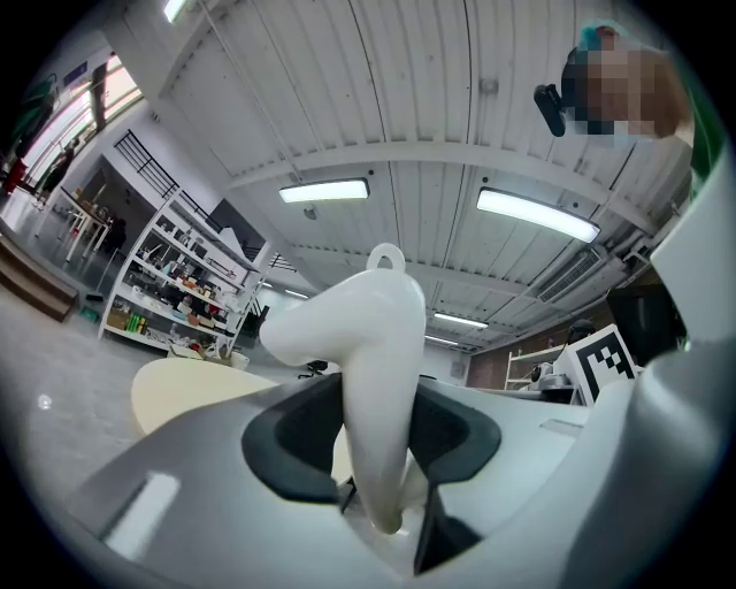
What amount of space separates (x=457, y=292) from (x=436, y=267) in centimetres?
99.7

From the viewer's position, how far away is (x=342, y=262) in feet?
11.028

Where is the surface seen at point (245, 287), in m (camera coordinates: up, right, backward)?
(0.078, -2.282, -2.916)

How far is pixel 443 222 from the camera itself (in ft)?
6.398

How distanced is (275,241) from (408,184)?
302.7 cm

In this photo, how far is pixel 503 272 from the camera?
89.36 inches

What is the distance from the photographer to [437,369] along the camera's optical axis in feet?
19.407

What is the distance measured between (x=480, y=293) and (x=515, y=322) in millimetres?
1754

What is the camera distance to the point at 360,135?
1.300m

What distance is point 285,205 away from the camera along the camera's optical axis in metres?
2.593

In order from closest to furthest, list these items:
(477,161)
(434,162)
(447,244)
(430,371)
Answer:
(477,161) < (434,162) < (447,244) < (430,371)

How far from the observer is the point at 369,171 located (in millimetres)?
1646

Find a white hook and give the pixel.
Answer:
(370, 358)

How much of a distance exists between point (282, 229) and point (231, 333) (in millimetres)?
2263

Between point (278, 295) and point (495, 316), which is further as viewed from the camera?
point (278, 295)

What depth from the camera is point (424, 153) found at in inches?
46.27

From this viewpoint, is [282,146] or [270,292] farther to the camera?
[270,292]

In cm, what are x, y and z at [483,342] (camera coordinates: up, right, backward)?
(-181.4, 417.8, -531.1)
